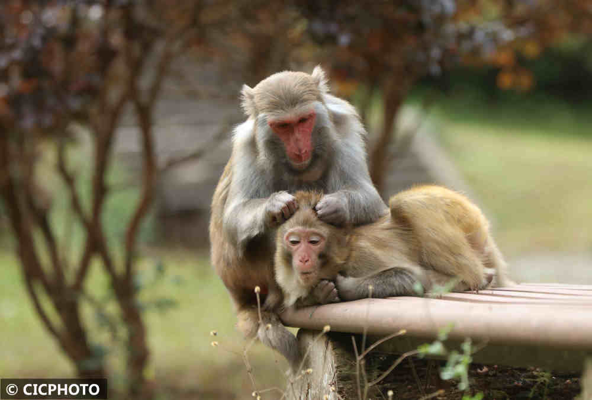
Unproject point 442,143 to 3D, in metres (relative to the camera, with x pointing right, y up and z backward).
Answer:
(3.22, 1.25, -34.81)

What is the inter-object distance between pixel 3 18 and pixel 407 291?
5.15m

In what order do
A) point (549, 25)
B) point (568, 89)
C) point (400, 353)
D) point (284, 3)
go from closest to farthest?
point (400, 353), point (284, 3), point (549, 25), point (568, 89)

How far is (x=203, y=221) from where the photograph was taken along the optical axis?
86.8 ft

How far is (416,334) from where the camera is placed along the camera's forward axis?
5.91m

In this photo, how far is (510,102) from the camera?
45656mm

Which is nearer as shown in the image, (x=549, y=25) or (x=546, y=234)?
(x=549, y=25)

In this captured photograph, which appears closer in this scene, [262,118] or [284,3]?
[262,118]

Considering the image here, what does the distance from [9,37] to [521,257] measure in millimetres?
14283

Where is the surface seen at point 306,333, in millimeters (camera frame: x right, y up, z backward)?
(53, -644, -7664)

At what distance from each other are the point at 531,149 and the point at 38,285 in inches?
764

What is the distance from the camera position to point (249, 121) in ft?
26.7

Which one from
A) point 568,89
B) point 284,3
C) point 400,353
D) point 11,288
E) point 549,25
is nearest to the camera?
point 400,353

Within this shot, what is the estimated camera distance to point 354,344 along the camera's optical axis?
6.45 m

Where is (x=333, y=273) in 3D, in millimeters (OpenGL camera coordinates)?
(169, -336, -7250)

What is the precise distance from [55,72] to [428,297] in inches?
205

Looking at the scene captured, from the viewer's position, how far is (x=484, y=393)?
7.57 meters

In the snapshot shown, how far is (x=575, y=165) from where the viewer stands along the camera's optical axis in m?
32.6

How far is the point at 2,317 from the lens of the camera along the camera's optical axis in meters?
20.5

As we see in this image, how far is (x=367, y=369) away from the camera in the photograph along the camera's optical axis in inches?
282

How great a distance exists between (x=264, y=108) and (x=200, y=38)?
4.89m

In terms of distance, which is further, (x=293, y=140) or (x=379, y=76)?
(x=379, y=76)

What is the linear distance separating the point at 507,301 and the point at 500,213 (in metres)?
22.8
